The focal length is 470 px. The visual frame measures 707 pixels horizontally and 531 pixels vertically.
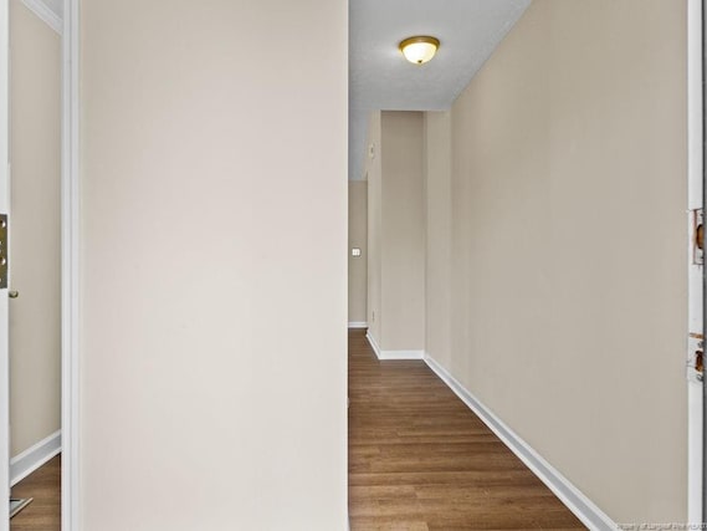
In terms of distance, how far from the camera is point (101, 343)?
56.0 inches

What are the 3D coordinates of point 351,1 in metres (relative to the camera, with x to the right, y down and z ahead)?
(-0.01, -1.40, 2.48)

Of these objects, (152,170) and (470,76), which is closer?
(152,170)

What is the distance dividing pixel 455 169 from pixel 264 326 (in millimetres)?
3010

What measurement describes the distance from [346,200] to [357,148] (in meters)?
6.02

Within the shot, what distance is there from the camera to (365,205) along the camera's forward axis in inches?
327

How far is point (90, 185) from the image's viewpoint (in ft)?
4.66

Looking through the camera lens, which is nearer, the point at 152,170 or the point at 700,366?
the point at 700,366

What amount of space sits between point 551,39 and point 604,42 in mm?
479

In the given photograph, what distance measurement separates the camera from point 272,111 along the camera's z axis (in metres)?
1.47

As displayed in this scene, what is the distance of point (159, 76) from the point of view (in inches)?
56.5

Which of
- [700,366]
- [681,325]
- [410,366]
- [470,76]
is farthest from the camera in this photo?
[410,366]

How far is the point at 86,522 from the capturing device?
1423 millimetres

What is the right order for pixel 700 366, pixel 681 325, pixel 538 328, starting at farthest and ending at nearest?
pixel 538 328
pixel 681 325
pixel 700 366

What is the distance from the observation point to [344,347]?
4.97 feet

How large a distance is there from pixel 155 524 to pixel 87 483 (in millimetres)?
242

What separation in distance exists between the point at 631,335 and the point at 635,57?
98 cm

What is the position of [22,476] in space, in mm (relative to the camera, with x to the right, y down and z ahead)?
(-1621, 1036, 2284)

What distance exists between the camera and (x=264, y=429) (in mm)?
1465

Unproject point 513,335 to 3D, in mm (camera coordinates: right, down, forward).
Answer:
(944, 410, 2756)

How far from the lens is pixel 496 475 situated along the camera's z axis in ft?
7.74

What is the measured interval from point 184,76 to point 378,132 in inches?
160
